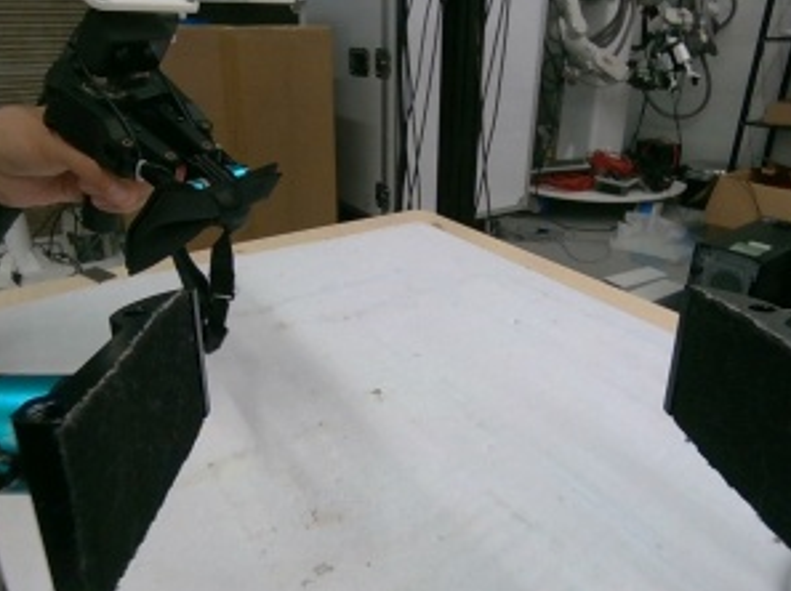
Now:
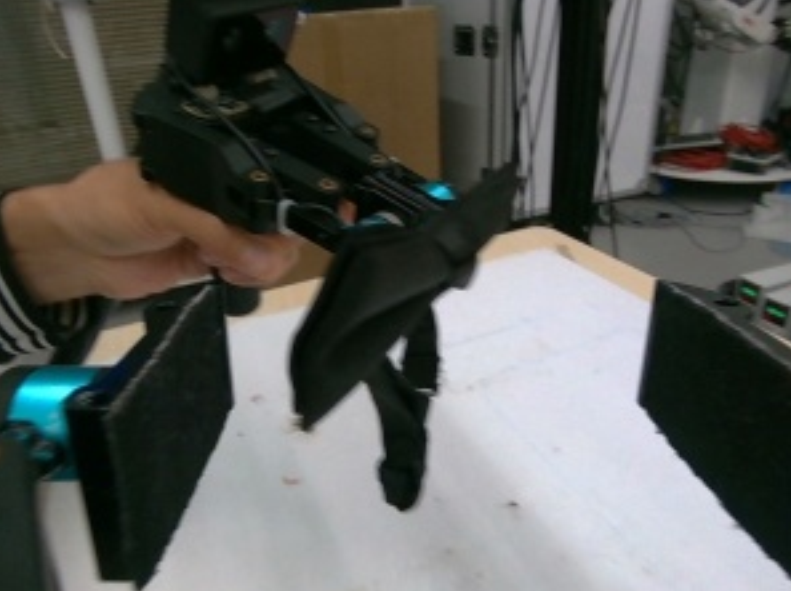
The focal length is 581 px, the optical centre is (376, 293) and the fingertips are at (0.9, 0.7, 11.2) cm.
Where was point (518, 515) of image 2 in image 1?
[381, 398]
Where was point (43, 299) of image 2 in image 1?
out of view
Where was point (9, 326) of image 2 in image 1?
out of view
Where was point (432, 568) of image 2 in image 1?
[306, 435]
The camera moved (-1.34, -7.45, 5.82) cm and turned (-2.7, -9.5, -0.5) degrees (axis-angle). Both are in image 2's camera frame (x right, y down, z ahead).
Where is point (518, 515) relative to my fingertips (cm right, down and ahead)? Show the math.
Same point in image 1: (381, 398)
Lens distortion: small
With the camera's turn undone = (381, 398) rotated by (2.7, 9.5, 0.5) degrees = (477, 372)
Parallax in y = 372 − 515 = -143 px
Pixels from centre = 372 − 293 = 79 px
Depth = (focal length × move down − pixels from centre × move ahead) / parallax = (581 × (-7.45) − 79 × 5.82) / (-143) = (-4328.45 − 459.78) / (-143) = -4788.23 / (-143) = 33.5 cm
Right of the camera = (x − centre x) × depth / focal length = (518 − 376) × 33.5 / 581 = 8.2 cm
Down from the camera = (y − centre y) × depth / focal length = (515 − 293) × 33.5 / 581 = 12.8 cm
Offset = (right, down, depth) − fingertips = (8.2, 12.8, 33.5) − (0.9, 0.7, 11.2) = (7.3, 12.1, 22.3) cm
Would the fingertips close on that exact spot? no
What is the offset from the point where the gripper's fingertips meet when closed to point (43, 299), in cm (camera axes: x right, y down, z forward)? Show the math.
Same point in image 1: out of view, so can't triangulate
Depth by eye ≈ 25.6 cm
Right of the camera = (x − centre x) × depth / focal length = (43 − 376) × 25.6 / 581 = -14.7 cm
Down from the camera = (y − centre y) × depth / focal length = (299 − 293) × 25.6 / 581 = 0.3 cm
Offset = (right, down, depth) − fingertips = (-14.7, 0.3, 25.6) − (0.9, 0.7, 11.2) = (-15.6, -0.4, 14.4) cm
Would the fingertips close on that exact spot? no
